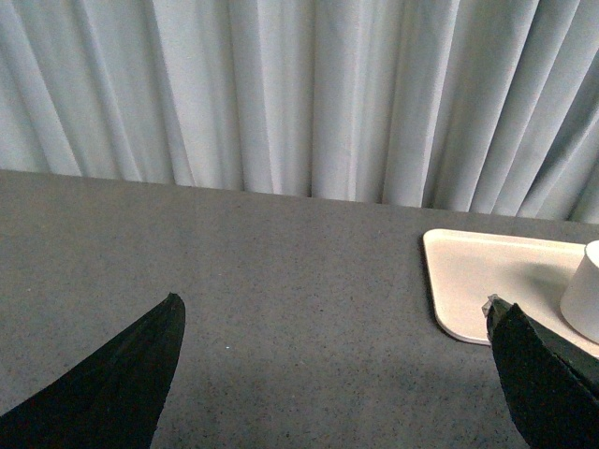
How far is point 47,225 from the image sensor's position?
594 millimetres

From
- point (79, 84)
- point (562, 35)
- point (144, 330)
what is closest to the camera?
point (144, 330)

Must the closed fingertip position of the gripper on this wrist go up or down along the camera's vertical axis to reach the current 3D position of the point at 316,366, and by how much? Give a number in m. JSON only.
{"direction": "down", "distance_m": 0.114}

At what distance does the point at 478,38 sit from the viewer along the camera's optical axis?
518mm

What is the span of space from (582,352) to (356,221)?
21.86 inches

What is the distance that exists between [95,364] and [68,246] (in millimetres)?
560

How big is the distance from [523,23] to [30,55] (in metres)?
0.74

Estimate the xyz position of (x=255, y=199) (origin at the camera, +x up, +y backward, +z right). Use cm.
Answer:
(5.6, -69.1, -8.1)

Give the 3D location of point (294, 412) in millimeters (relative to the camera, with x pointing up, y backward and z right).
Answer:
(-160, -326, -4)

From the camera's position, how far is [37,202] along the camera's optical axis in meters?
0.67

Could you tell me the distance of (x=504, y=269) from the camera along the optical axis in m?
0.51

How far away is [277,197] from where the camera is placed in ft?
2.30

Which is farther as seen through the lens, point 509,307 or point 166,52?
point 166,52

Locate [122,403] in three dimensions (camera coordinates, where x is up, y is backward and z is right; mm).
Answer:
(-33, -71, -34)

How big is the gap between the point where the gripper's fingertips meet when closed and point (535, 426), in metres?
0.05

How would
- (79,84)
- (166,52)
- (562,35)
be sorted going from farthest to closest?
(79,84) > (166,52) > (562,35)

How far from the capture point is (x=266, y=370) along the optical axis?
364 millimetres

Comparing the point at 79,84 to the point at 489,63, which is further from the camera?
the point at 79,84

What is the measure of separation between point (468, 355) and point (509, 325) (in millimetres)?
336

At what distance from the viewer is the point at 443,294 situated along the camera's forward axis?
0.47 m

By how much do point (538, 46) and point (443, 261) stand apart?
1.007ft

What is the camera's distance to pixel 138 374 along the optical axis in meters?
0.08

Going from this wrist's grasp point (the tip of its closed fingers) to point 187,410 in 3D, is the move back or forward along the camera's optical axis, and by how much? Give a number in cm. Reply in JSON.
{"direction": "forward", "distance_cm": 22.4}

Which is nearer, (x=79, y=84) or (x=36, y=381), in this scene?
(x=36, y=381)

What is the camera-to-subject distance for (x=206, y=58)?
60.7cm

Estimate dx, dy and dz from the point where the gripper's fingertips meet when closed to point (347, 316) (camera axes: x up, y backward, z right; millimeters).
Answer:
(-78, -328, 47)

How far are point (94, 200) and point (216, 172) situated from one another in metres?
0.23
